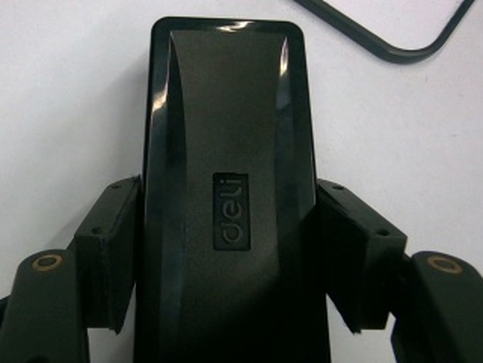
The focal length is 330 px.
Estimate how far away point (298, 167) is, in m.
0.084
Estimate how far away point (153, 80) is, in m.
0.090
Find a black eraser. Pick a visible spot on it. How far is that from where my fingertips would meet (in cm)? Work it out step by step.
Where the fingertips would meet: at (222, 203), depth ≈ 11.4 cm
Black eraser: at (230, 198), depth ≈ 8.1 cm
Forward = object depth - fingertip depth = 8.1 - 11.4 = -3.3 cm
Right of the fingertips ≈ -0.1 cm
Down from the fingertips ≈ -0.3 cm
Total distance = sqrt(forward^2 + right^2 + down^2) = sqrt((-3.3)^2 + (-0.1)^2 + (-0.3)^2) = 3.3 cm
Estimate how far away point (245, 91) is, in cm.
8.8
